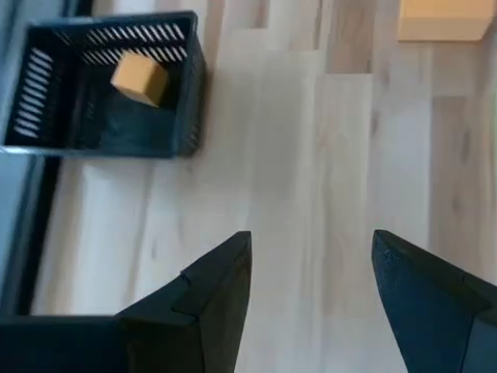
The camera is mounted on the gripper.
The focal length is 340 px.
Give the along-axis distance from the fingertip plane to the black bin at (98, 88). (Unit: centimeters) Approximately 22.9 cm
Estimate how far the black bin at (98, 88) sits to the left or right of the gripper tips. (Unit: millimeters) Left 188 mm
